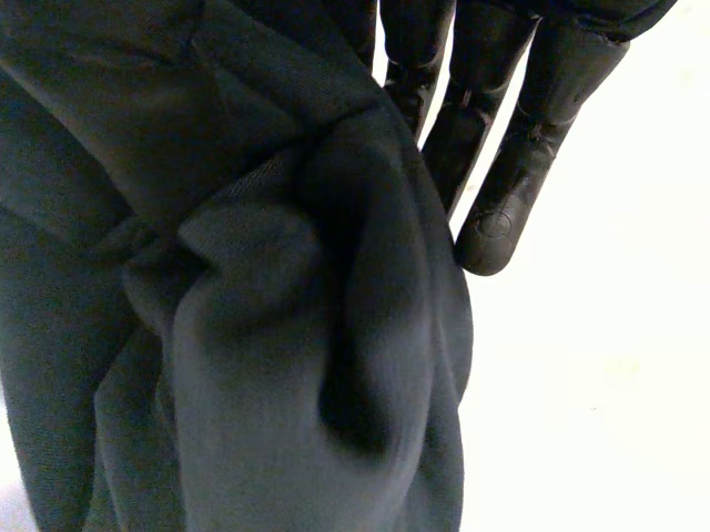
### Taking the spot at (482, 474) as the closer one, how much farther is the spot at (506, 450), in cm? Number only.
10.1

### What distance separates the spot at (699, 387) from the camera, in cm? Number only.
42.9

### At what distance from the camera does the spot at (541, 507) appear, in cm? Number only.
46.1

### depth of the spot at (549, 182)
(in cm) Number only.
49.8

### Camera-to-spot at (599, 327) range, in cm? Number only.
47.0

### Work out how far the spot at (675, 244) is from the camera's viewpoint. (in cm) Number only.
44.4

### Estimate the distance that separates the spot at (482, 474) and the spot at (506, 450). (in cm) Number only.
11.8

